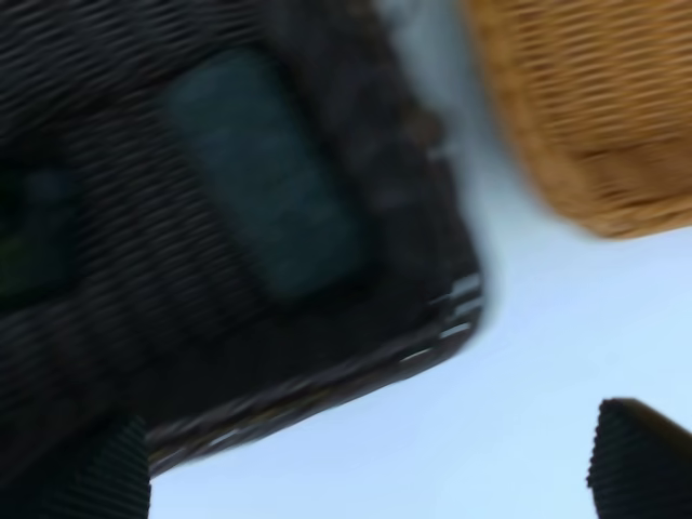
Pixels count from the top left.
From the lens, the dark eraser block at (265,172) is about 323mm away.
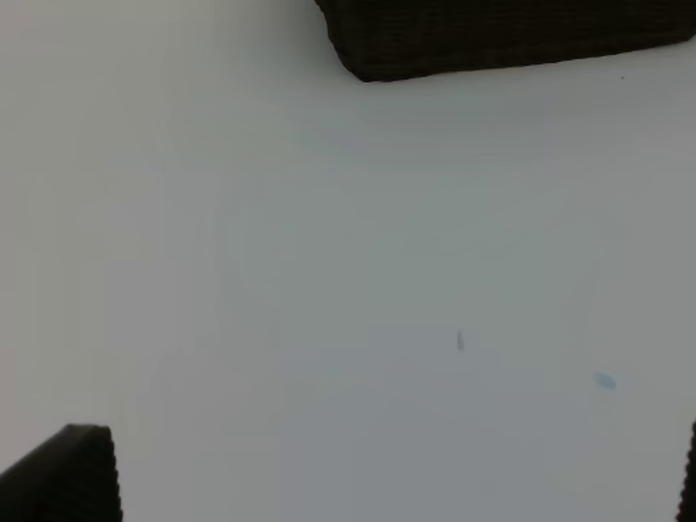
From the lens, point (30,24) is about 577mm away.
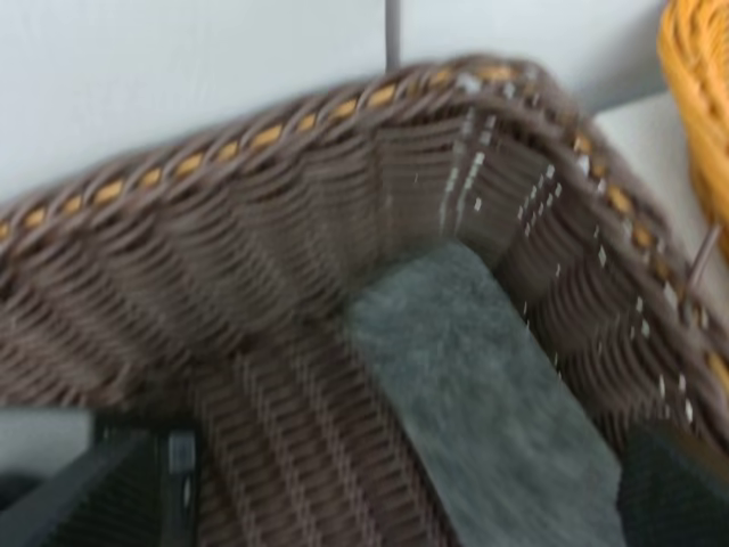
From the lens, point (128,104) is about 246mm away.
